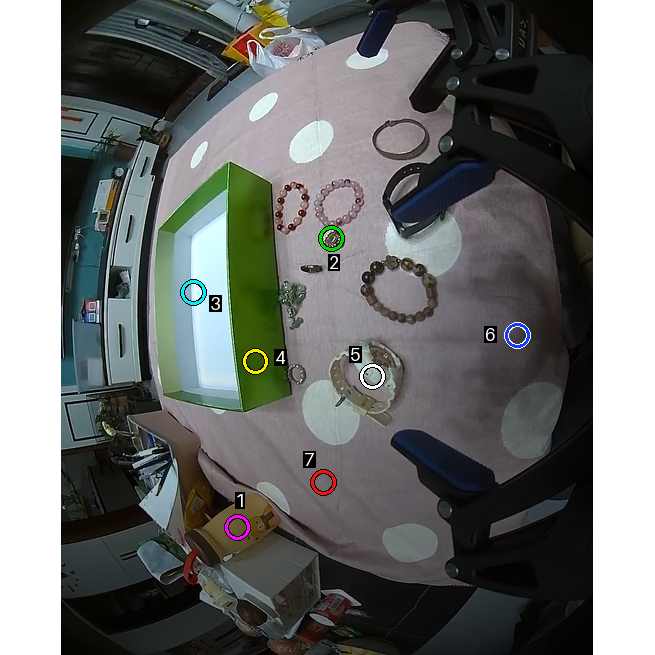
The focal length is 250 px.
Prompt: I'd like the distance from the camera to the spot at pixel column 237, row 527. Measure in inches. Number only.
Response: 9.9

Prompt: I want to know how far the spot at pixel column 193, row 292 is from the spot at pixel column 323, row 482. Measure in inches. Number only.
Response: 13.9

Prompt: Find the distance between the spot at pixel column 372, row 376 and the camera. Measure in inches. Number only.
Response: 7.3

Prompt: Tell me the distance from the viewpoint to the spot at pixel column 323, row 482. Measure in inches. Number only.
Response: 10.1

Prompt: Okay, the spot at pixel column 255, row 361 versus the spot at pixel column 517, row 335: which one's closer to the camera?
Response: spot at pixel column 517, row 335

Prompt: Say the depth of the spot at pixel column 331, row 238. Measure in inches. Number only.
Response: 9.5

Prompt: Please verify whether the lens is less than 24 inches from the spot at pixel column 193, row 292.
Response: Yes

